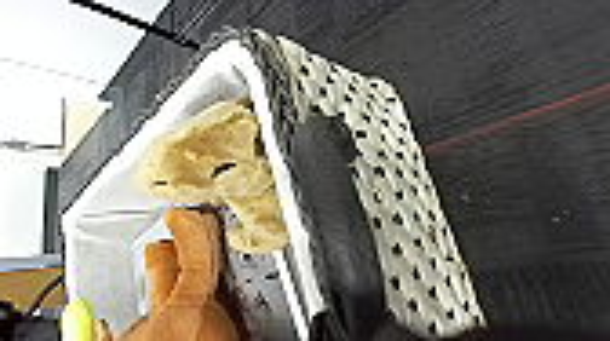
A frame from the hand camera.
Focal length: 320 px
Measured in 3D, the distance from the surface at x=484, y=244 to the surface at x=517, y=252 is 2.0 inches.
Measured in 3D, the distance from the surface at x=81, y=255 to the surface at x=564, y=223 is 27.4 inches.
Measured in 3D, the distance from the surface at x=579, y=103 to the surface at x=568, y=34 is 4.6 inches.
Measured from the camera, the surface at x=579, y=103 is 19.5 inches away.
